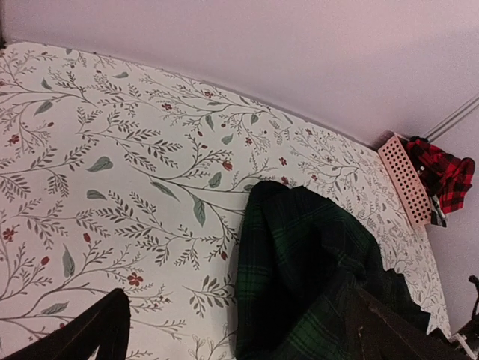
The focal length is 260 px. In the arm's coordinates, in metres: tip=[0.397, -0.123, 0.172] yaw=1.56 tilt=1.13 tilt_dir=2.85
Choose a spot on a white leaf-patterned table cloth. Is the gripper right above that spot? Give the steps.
White leaf-patterned table cloth: pixel (132, 163)
Going straight down, the gripper lands at: (150, 316)
Offset right in the picture ≈ -0.050 m
Offset up in the picture ≈ 0.168 m
Picture right, in the arm's axes = (cos(yaw), sin(yaw)) = (cos(1.56), sin(1.56)) = (0.011, 1.000)
Picture up, in the arm's axes = (-sin(yaw), cos(yaw)) = (-1.000, 0.011)
Move = offset right * picture right + offset up * picture up = -0.050 * (0.011, 1.000) + 0.168 * (-1.000, 0.011) = (-0.169, -0.048) m
Target = tip + move = (0.397, -0.123) + (-0.169, -0.048) = (0.228, -0.171) m
Distance to move = sqrt((-0.169)^2 + (-0.048)^2) = 0.176 m
Lined up (within 0.02 m)? 0.176 >= 0.02, so no
